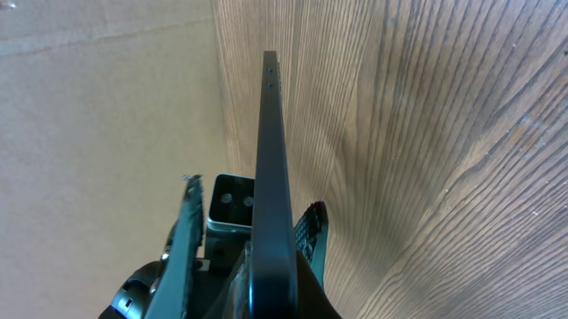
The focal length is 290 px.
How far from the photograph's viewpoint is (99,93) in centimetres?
37.2

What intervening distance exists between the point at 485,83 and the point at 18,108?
0.461 meters

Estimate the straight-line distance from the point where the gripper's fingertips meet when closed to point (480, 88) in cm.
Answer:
21.1

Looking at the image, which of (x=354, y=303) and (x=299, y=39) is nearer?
(x=299, y=39)

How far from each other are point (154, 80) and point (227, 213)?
0.937 feet

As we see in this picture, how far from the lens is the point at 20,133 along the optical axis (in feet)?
1.099

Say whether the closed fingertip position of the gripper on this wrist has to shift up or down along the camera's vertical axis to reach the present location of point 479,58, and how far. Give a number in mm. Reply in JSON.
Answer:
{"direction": "up", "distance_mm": 108}

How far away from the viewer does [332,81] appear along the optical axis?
31.6 cm

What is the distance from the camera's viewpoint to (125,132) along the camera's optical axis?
426 mm

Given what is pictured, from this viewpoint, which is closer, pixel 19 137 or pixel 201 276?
pixel 201 276

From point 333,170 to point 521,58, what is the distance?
23.0 centimetres

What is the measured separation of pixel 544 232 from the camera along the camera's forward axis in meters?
0.229

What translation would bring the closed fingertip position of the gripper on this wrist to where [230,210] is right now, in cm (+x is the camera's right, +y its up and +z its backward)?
(-4.0, -0.6, -12.9)

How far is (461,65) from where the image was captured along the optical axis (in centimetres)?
21.8

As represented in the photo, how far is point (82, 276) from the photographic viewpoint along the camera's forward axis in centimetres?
51.2

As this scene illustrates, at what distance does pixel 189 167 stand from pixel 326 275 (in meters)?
0.331

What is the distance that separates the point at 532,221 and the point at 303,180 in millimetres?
278

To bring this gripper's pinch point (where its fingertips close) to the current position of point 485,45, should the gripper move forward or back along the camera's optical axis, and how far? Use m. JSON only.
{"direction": "forward", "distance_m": 0.106}

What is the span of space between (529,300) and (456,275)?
2.40 inches

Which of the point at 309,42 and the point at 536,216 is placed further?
the point at 309,42

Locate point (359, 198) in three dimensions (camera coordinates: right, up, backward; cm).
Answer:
(10.1, -5.1, -37.0)

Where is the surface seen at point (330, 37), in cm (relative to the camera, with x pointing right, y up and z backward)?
(5.0, 12.3, -29.2)

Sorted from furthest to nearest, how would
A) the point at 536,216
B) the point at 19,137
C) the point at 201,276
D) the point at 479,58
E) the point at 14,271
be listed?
the point at 14,271 > the point at 19,137 > the point at 536,216 > the point at 479,58 > the point at 201,276

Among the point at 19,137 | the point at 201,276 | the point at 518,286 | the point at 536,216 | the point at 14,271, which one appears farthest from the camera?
the point at 14,271

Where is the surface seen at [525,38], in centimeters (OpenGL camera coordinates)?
(15.7, 7.7, -18.4)

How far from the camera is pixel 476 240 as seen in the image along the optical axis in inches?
10.87

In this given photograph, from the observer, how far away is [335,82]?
12.37 inches
